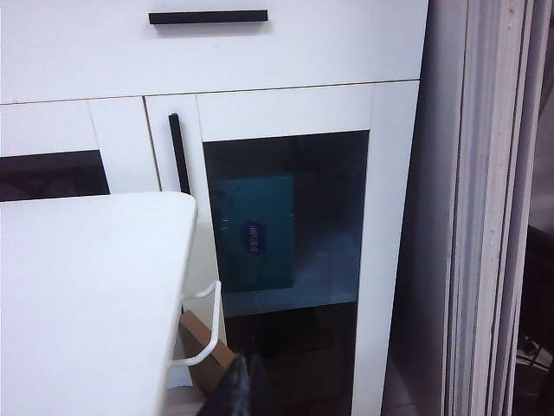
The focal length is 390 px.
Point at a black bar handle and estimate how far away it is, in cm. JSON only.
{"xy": [208, 16], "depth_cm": 49.8}
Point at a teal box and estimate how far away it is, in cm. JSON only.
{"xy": [252, 235], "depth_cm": 70.7}
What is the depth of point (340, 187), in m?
0.662
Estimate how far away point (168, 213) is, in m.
0.476
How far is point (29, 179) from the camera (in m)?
0.566
